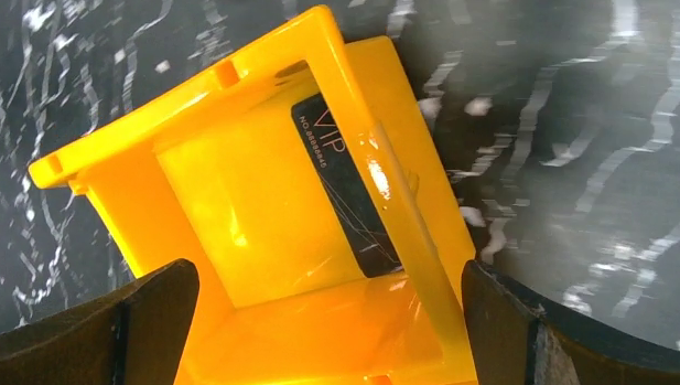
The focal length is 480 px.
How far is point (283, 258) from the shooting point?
9.51 inches

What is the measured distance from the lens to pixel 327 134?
0.20 m

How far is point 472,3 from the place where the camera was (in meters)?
0.18

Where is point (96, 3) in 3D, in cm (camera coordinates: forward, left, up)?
(24.4, 12.2, 9.4)

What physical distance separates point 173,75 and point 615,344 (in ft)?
0.74

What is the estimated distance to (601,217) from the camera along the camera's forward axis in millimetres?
190

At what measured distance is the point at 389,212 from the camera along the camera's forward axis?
0.442 ft

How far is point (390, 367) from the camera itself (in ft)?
0.53

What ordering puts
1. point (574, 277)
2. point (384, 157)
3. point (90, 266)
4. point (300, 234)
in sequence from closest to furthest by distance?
point (384, 157), point (574, 277), point (300, 234), point (90, 266)

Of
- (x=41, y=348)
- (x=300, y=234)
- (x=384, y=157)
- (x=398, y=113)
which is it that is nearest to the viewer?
(x=41, y=348)

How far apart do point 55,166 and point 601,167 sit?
0.681 feet

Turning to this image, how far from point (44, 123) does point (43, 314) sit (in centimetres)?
16.0

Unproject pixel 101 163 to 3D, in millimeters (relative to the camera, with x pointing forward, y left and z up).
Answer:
(185, 91, 11)

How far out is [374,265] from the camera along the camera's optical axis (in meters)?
0.22

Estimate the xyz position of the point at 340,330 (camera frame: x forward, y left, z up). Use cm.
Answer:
(19.9, 0.0, -5.8)

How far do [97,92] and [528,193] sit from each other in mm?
228

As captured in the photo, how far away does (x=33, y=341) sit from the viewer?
0.269 feet

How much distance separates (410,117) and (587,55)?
0.07 m

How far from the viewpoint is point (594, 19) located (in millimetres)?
169

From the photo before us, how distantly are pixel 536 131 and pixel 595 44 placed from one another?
0.121ft

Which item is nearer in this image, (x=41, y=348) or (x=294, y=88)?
(x=41, y=348)

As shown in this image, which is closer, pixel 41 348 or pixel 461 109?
pixel 41 348

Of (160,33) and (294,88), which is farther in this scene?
(160,33)
